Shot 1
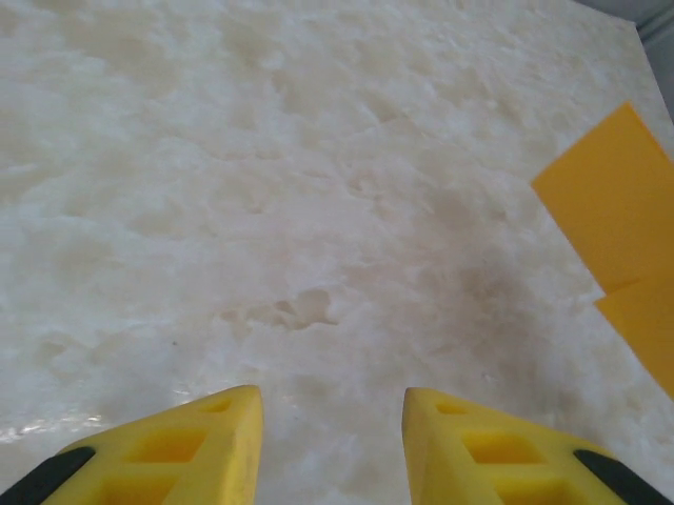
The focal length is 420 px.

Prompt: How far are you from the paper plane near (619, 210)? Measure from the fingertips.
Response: 266 millimeters

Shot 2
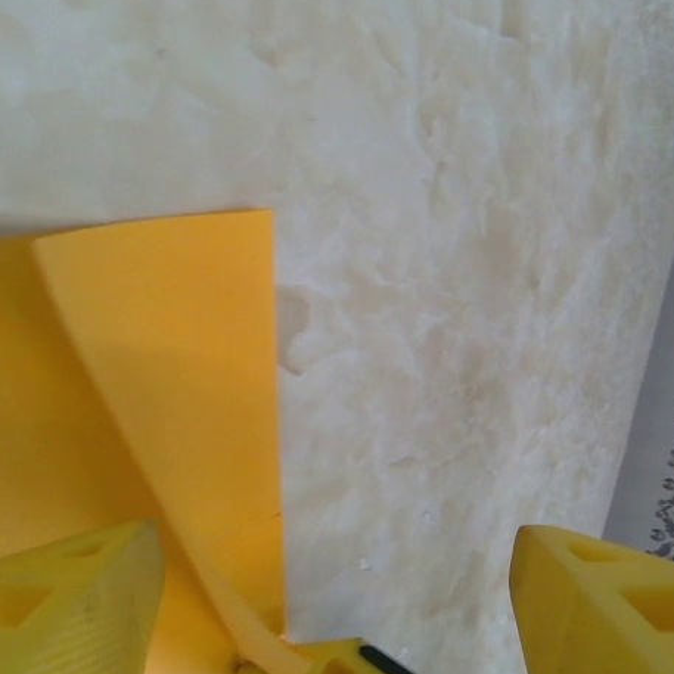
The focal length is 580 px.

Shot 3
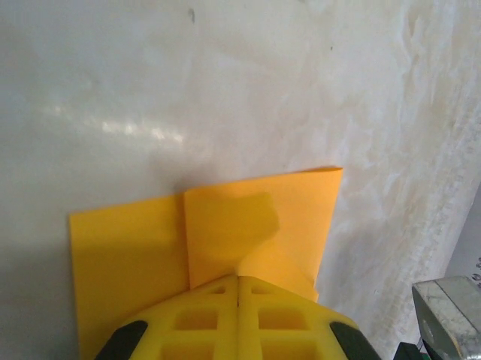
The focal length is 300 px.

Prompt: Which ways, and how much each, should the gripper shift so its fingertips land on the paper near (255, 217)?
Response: 5 millimeters right, 22 millimeters up, 8 millimeters forward

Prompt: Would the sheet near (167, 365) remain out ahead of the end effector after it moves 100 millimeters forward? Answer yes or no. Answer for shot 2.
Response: no

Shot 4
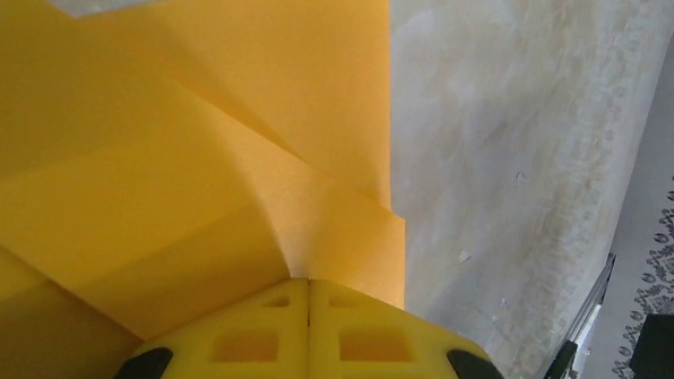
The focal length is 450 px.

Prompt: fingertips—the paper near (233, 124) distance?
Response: 46 millimeters

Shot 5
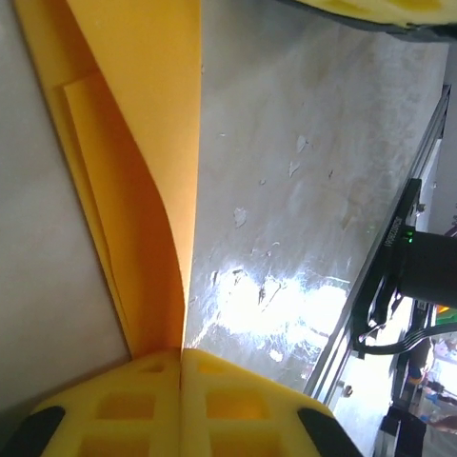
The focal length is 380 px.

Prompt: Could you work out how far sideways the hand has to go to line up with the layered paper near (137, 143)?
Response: 8 millimeters left

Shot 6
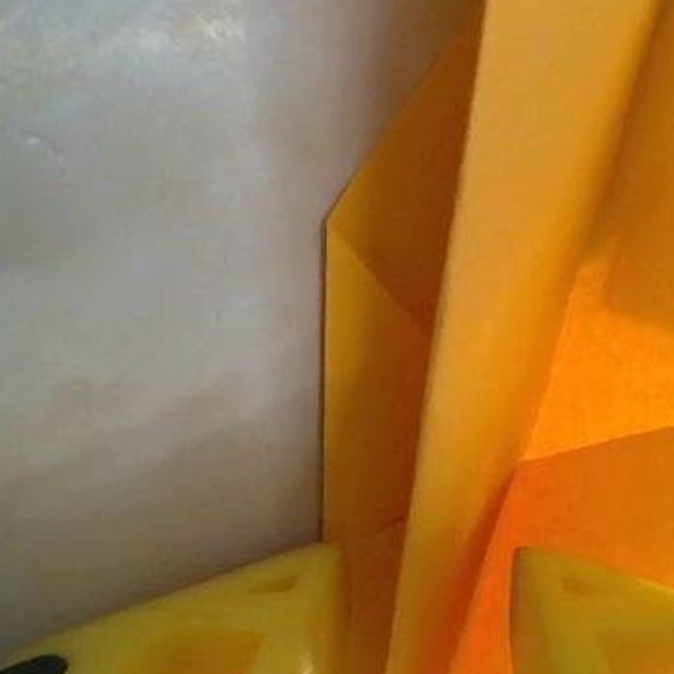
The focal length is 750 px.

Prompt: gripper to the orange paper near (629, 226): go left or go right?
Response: right

